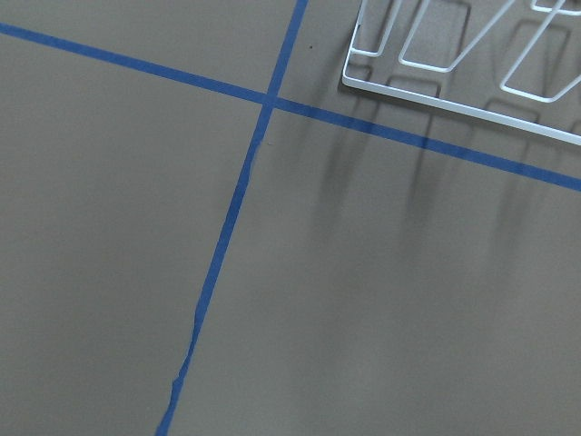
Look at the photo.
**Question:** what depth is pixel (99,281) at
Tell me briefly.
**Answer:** Close to 368 mm.

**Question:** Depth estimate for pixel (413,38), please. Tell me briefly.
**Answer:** Approximately 366 mm.

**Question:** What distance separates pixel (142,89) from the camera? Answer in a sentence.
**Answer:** Pixel (142,89) sits about 383 mm away.

